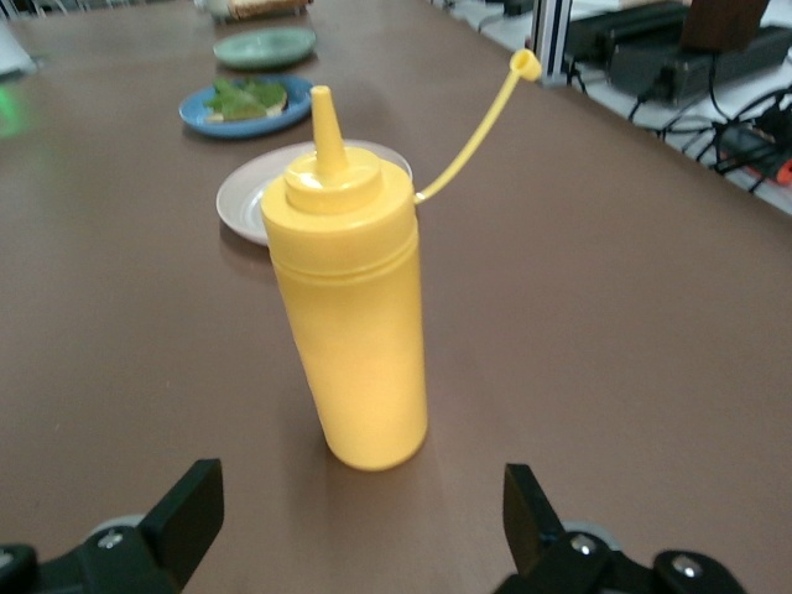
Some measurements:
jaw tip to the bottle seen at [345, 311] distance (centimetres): 6.0
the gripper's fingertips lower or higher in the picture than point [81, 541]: higher
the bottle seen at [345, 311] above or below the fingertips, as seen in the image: above
